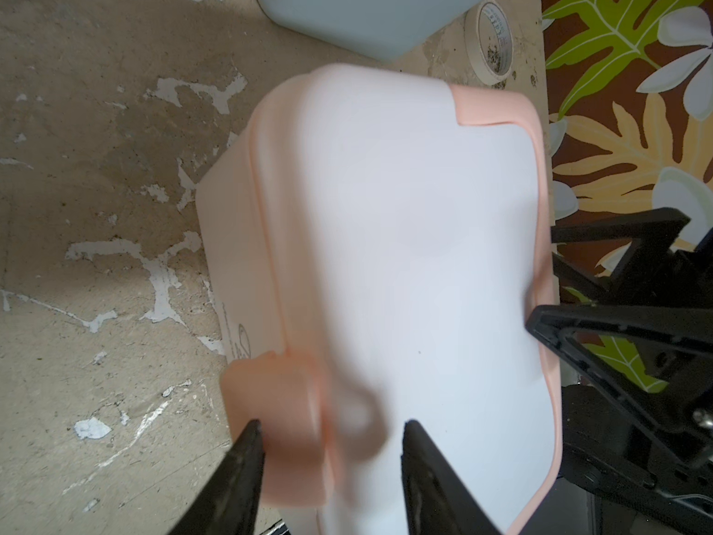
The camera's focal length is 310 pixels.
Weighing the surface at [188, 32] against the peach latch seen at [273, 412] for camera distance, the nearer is the peach latch seen at [273, 412].
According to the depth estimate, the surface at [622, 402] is 14.8 centimeters from the camera.
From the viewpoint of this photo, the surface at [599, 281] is 21.6 centimeters away.
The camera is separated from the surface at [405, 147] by 10.4 centimeters.
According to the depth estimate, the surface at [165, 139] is 19.1 centimeters from the camera.
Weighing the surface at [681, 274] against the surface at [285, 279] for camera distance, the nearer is the surface at [285, 279].
